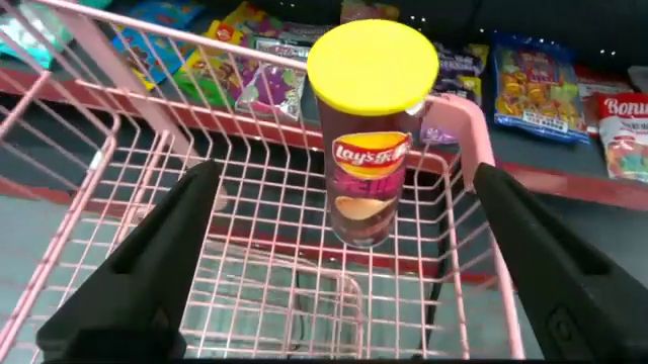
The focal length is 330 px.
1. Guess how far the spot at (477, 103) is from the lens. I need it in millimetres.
570 mm
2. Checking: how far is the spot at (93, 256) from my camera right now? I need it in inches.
34.3 in
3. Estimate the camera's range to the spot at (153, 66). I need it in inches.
21.4 in
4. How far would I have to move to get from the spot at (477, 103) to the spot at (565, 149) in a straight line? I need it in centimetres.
16.3 cm
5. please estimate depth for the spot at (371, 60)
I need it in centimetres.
17.9 cm
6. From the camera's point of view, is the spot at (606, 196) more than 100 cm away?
no
